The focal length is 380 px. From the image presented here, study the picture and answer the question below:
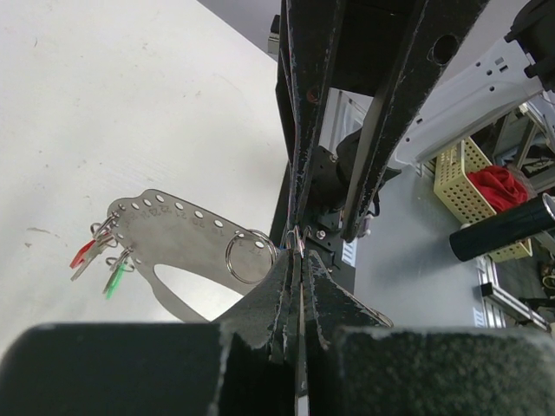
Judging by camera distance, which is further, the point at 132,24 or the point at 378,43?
the point at 132,24

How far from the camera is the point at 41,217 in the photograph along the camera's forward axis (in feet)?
1.203

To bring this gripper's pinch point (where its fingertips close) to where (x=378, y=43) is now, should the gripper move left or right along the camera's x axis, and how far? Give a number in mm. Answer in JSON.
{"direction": "right", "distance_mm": 28}

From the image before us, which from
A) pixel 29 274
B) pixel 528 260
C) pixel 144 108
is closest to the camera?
pixel 29 274

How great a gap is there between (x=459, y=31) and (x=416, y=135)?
416 mm

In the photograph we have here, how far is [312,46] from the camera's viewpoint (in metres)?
0.126

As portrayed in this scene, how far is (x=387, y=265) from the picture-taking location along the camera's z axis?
2.095 feet

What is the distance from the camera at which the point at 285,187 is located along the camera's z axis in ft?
1.899

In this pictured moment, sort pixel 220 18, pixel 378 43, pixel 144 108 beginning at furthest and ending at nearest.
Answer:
pixel 220 18 → pixel 144 108 → pixel 378 43

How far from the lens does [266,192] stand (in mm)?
552

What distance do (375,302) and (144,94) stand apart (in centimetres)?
44.7

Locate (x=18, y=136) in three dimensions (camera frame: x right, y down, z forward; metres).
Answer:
(-0.254, -0.070, 0.387)

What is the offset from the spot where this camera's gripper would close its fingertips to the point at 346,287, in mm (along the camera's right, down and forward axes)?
(94, 99, 407)

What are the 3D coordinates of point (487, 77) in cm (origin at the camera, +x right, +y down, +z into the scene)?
(25.0, -15.5, 42.7)

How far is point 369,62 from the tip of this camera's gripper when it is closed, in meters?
0.079

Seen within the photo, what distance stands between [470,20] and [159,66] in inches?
19.53

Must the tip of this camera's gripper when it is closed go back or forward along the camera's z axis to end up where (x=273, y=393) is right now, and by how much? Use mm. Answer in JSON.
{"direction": "back", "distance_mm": 93}

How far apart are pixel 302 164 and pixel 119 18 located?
0.510 meters

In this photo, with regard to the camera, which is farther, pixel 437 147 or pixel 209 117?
pixel 209 117

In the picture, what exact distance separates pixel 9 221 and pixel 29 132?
0.328 ft

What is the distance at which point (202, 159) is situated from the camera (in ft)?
1.671

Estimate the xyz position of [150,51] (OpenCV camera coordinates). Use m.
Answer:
(-0.176, -0.219, 0.539)

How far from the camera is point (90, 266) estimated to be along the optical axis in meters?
0.371

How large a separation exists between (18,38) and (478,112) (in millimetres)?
538

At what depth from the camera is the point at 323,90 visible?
0.133 metres

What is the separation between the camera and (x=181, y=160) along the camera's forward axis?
0.488 metres
